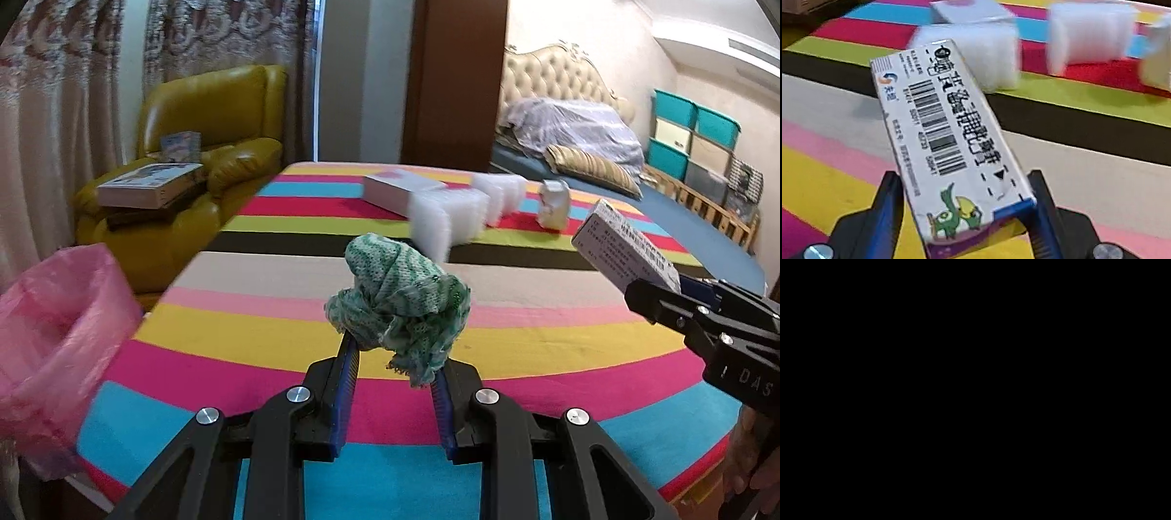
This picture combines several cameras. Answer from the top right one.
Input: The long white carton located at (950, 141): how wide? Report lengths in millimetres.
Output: roughly 32 millimetres
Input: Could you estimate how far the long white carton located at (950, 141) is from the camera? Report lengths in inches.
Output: roughly 4 inches
